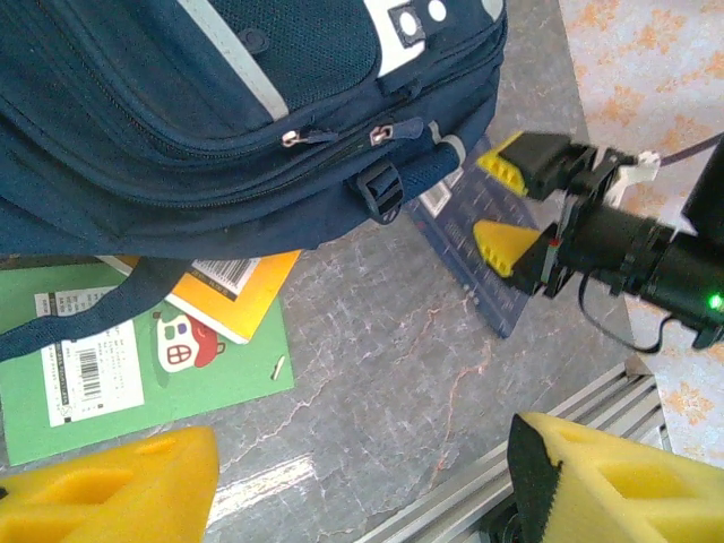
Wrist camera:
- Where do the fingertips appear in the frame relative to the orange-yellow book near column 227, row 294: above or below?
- below
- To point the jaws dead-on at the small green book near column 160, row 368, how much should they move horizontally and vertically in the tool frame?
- left: 4.4 inches / down: 3.2 inches
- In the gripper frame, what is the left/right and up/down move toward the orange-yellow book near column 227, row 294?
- left: 3.0 inches / down: 1.9 inches
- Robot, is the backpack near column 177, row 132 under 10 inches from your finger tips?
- yep
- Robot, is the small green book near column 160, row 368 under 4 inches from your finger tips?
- nope
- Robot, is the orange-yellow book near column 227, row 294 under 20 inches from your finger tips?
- yep
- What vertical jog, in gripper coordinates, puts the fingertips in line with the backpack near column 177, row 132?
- up: 1.8 inches
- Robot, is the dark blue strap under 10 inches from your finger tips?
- yep
